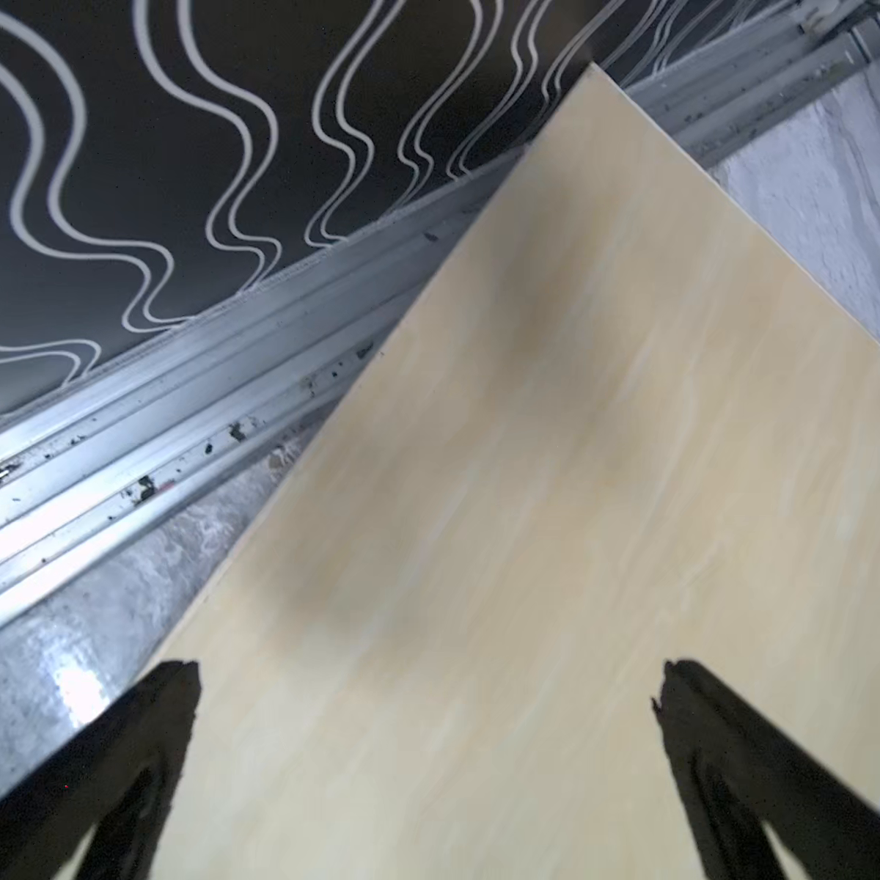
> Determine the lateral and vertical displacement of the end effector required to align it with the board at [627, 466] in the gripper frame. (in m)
You'd move 0.088 metres right and 0.033 metres down.
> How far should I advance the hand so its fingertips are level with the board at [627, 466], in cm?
About 12.9 centimetres along the axis.
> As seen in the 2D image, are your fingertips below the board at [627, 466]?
Yes.
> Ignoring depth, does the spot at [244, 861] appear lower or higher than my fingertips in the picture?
The spot at [244, 861] is lower in the picture.
